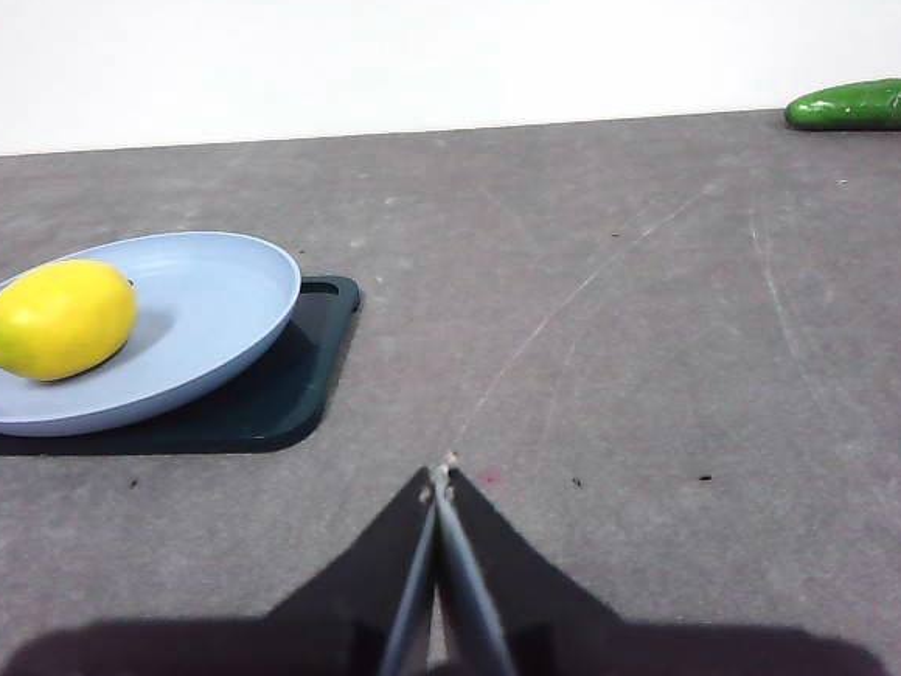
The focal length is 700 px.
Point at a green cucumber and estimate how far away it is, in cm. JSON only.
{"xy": [859, 104], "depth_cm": 63.5}
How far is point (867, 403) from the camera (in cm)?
32.9
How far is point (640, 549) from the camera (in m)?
0.27
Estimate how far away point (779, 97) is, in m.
0.72
